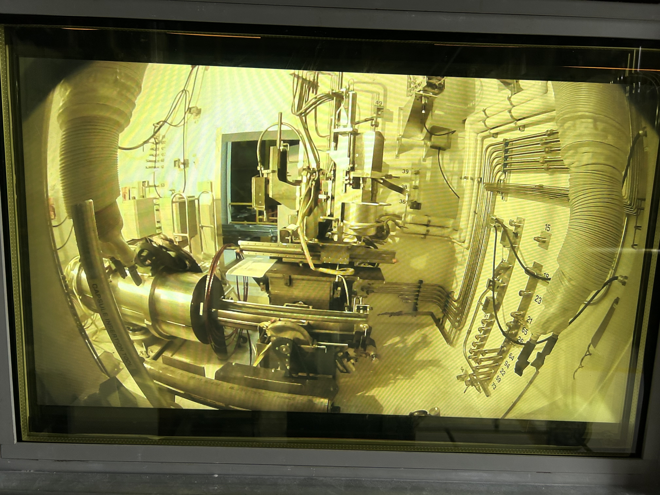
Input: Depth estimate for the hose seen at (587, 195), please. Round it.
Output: Somewhere near 1.7 m.
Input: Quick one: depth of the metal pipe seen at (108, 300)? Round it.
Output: Approximately 1.8 m.
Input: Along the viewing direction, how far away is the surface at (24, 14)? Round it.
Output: 1.6 m, roughly.
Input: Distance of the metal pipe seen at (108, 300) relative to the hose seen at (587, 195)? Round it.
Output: 1.9 m
